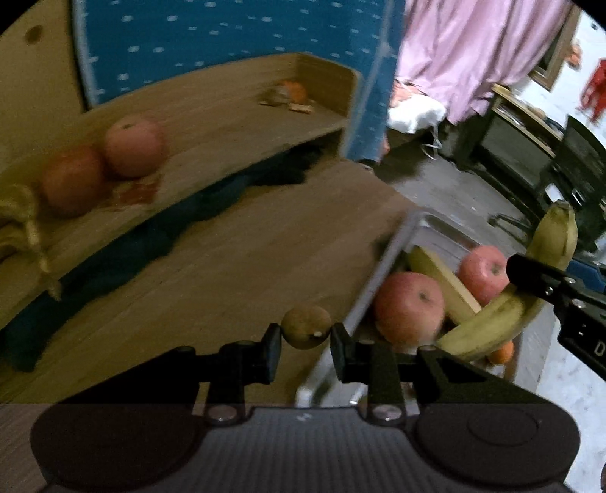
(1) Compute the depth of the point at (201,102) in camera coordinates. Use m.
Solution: Around 0.282 m.
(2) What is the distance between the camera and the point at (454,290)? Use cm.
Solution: Approximately 23.2 cm.
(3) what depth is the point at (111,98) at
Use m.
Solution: I'd estimate 0.207 m.
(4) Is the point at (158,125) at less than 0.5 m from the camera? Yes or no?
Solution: yes
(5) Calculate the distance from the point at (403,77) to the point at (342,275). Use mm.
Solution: Approximately 2098 mm.
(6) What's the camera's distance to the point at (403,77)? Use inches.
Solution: Roughly 66.0 in from the viewpoint.
